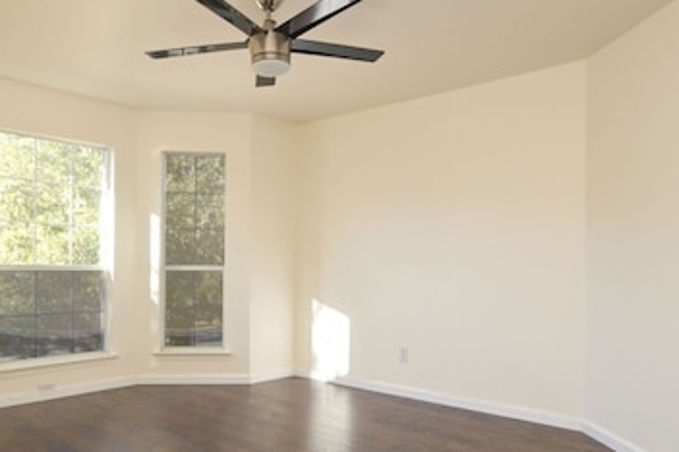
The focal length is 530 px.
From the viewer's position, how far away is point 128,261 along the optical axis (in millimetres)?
4939

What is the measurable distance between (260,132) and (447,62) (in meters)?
2.15

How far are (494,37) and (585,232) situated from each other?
1509 millimetres

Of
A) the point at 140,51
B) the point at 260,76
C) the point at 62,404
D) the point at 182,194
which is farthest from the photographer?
the point at 182,194

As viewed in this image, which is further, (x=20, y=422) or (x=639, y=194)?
(x=20, y=422)

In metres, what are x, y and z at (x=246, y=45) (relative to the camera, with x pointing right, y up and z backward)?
(-0.45, 0.88, -2.63)

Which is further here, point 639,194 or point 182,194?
point 182,194

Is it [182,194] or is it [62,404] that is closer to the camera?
[62,404]

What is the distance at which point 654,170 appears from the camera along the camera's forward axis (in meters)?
3.02

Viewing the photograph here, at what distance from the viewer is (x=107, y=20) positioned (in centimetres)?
314

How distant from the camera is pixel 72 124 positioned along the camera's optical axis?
4.64 m

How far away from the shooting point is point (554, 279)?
383 cm

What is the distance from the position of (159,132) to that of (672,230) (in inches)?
168

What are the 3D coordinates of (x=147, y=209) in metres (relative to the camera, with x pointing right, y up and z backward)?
(-1.82, 0.15, -5.04)

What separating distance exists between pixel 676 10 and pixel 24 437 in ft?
15.5

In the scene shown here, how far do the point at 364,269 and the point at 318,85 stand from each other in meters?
1.74

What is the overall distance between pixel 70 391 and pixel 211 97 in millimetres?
2850

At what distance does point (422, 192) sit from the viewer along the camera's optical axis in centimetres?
463

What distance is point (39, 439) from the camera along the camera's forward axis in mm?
3459

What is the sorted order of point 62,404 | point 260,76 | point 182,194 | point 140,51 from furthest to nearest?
point 182,194
point 62,404
point 140,51
point 260,76

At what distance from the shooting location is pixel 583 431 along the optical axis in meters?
3.62

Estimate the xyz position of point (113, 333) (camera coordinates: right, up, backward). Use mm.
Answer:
(-2086, -1001, -4848)

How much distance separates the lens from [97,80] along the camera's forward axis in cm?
424
